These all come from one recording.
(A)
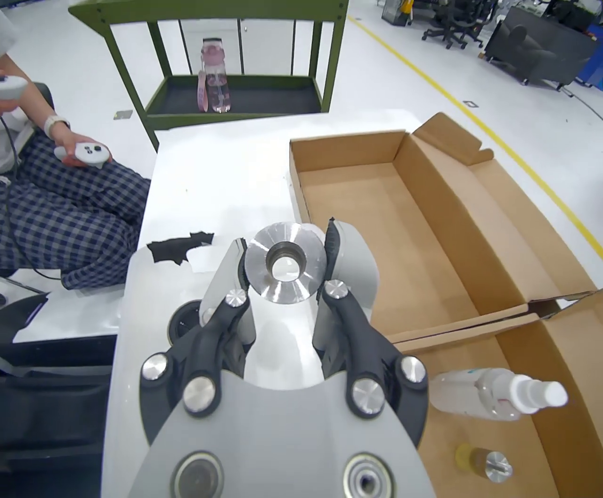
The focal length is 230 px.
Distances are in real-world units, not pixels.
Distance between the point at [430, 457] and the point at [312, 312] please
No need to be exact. 19 centimeters
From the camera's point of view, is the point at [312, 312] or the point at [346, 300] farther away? The point at [312, 312]
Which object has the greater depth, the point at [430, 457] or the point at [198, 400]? The point at [430, 457]
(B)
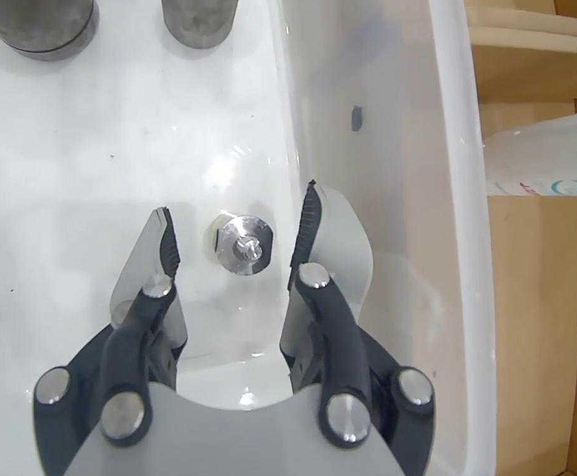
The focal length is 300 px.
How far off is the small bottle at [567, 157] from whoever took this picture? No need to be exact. 14 centimeters
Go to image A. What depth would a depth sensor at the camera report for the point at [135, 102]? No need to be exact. 71 centimeters
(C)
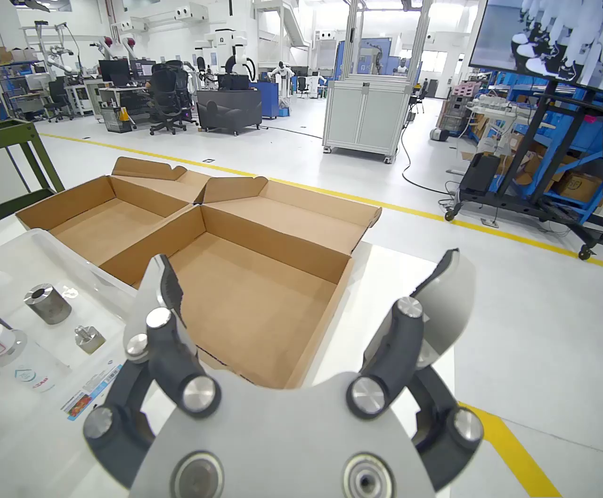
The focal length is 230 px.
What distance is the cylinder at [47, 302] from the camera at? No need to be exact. 30 centimeters
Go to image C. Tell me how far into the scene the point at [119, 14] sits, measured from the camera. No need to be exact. 521 centimeters
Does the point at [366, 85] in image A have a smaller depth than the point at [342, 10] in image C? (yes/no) Yes
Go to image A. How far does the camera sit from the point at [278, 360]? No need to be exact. 26 centimeters
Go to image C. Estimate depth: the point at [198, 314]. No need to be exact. 34 centimeters
